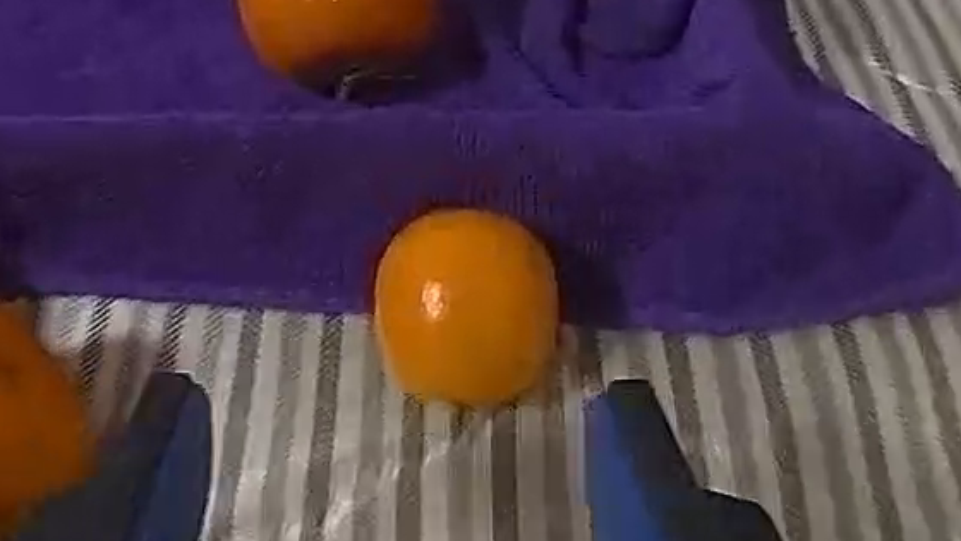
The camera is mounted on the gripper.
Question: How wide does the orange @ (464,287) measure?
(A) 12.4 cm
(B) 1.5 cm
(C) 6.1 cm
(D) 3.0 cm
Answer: (D)

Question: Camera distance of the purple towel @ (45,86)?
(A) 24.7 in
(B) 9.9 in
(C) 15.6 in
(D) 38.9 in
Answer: (B)

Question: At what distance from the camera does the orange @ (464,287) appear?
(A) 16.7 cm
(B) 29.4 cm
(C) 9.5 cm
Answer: (A)

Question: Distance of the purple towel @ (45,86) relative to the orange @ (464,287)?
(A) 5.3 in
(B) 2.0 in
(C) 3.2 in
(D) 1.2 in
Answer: (A)

